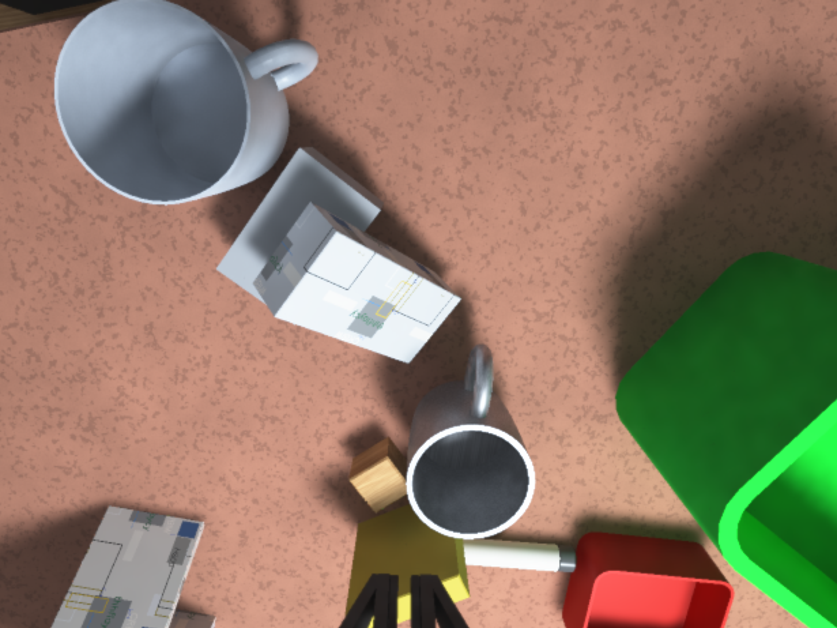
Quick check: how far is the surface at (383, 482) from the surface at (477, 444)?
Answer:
6.7 cm
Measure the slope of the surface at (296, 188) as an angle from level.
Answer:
0°
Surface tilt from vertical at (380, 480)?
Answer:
90°
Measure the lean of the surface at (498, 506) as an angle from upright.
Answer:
1°
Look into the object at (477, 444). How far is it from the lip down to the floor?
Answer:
6.8 cm
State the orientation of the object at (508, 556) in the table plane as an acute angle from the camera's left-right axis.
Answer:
5°
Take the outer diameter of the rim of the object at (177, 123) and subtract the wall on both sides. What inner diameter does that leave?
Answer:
8.0 cm
